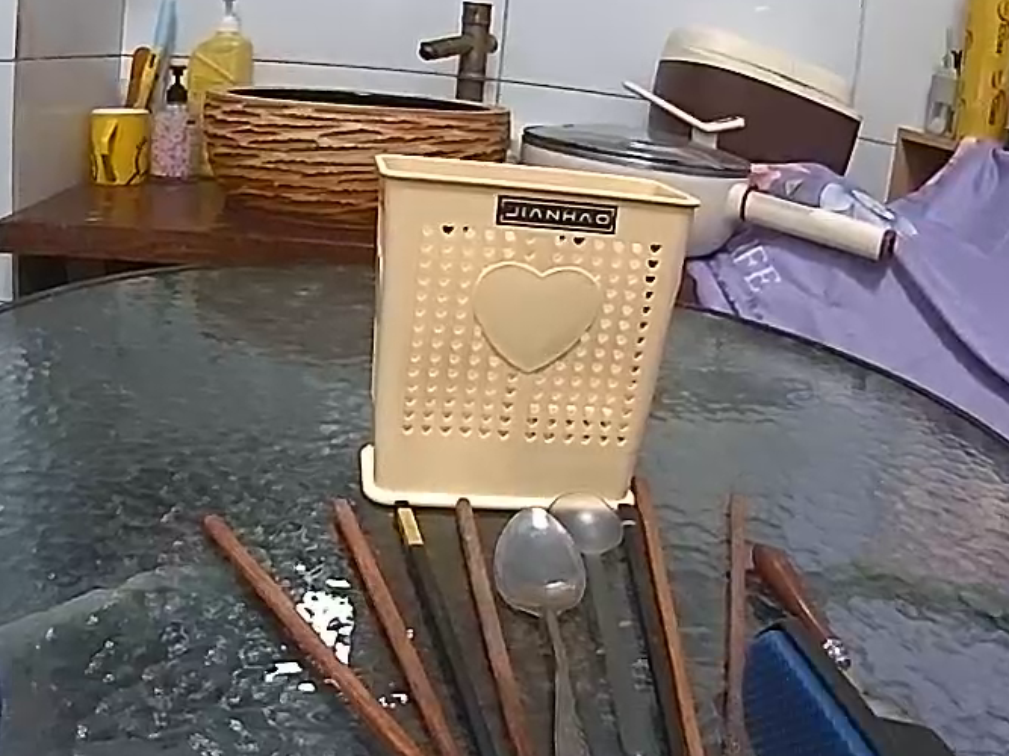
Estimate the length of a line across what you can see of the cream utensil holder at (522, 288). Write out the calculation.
Real size ≈ 13.2 cm
Edges: (377, 328), (663, 344)
Size in the image = sqrt((663 - 377)^2 + (344 - 328)^2) = 286 px
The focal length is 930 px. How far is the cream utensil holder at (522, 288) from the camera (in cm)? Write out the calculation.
Depth = focal length * real size / size in the image = 930 * 13.2 / 286 = 42.9 cm
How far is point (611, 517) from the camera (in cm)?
41.2
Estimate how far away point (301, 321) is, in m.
0.713
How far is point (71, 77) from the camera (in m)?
1.178
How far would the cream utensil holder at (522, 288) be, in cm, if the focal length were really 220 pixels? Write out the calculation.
Depth = focal length * real size / size in the image = 220 * 13.2 / 286 = 10.2 cm
